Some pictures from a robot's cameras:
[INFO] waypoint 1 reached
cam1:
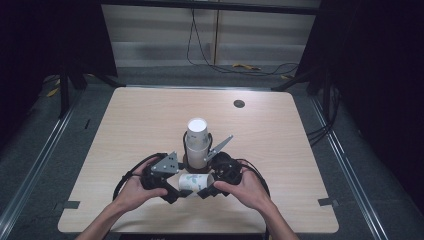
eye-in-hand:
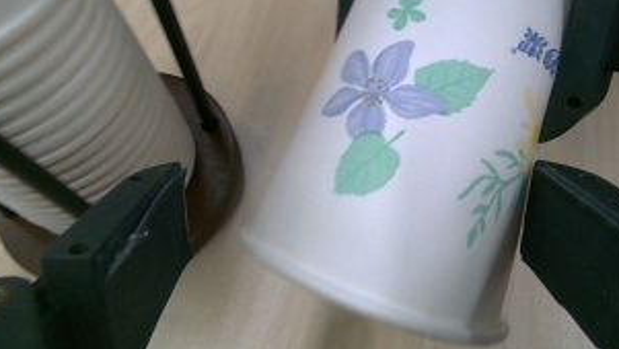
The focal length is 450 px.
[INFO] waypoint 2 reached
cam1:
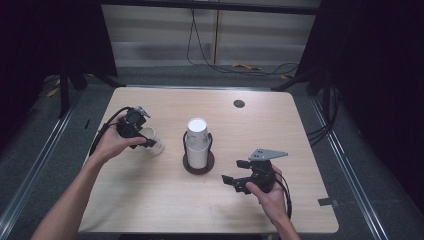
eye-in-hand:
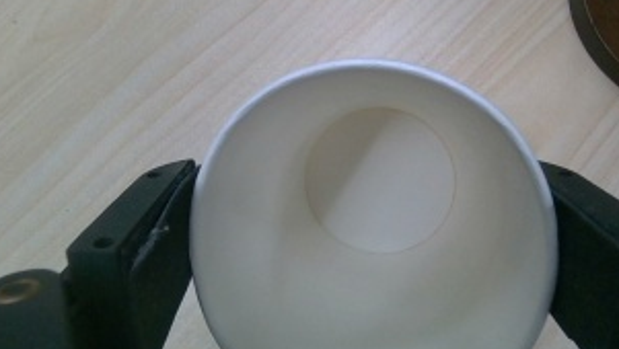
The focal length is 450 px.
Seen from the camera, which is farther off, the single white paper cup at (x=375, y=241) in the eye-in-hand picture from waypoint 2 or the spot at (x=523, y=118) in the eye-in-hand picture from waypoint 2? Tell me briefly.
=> The spot at (x=523, y=118) in the eye-in-hand picture from waypoint 2.
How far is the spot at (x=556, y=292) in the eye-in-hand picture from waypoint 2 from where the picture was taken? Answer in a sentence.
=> The depth is 0.082 m.
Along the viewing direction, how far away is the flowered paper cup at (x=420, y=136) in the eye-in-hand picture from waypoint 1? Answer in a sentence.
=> The camera is 0.087 m from the flowered paper cup at (x=420, y=136) in the eye-in-hand picture from waypoint 1.
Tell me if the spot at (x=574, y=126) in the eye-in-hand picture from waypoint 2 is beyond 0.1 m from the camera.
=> yes
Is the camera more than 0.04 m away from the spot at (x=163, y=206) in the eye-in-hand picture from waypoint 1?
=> yes
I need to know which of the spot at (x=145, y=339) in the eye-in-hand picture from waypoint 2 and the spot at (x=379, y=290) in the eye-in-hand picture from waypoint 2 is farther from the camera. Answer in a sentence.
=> The spot at (x=379, y=290) in the eye-in-hand picture from waypoint 2 is the more distant one.
